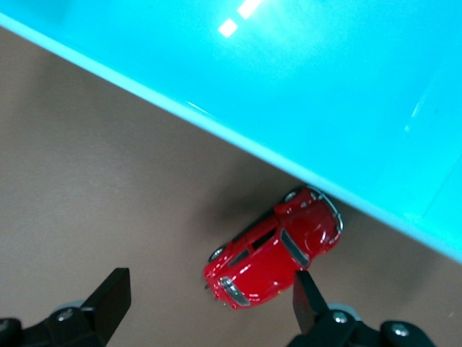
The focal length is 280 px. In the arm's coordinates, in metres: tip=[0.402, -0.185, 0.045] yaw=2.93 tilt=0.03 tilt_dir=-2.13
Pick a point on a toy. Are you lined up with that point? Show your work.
Toy: at (249, 270)
Where the gripper would land: (217, 243)
Error right in the picture ≈ 0.022 m
Error up in the picture ≈ -0.009 m
Picture right, in the arm's axes = (cos(yaw), sin(yaw)) = (cos(2.93), sin(2.93)) = (-0.978, 0.210)
Picture up, in the arm's axes = (-sin(yaw), cos(yaw)) = (-0.210, -0.978)
Move = error right · picture right + error up · picture up = 0.022 · (-0.978, 0.210) + (-0.009) · (-0.210, -0.978) = (-0.020, 0.013) m
Goal = tip + move = (0.402, -0.185) + (-0.020, 0.013) = (0.382, -0.172) m
Length of the move = √((-0.020)² + 0.013²) = 0.024 m
Lined up (within 0.02 m)? 0.024 ≥ 0.02, so no
